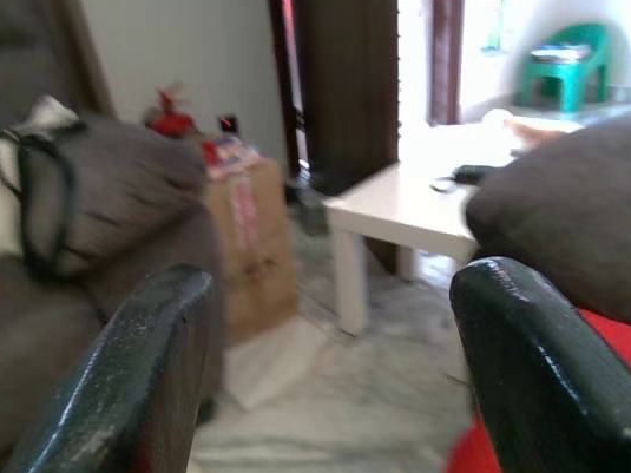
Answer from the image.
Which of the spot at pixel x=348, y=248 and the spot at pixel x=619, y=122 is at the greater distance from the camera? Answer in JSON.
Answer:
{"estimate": "spot at pixel x=348, y=248"}
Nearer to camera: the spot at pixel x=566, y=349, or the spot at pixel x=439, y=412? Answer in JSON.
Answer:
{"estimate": "spot at pixel x=566, y=349"}
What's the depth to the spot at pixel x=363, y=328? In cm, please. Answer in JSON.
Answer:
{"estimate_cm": 110.5}
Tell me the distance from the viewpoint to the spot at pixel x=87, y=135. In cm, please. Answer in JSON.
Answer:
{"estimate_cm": 81.0}
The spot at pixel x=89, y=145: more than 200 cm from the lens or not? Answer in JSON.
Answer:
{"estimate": false}
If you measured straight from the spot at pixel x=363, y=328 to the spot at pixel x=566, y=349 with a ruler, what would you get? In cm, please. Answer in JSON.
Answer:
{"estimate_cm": 106.2}
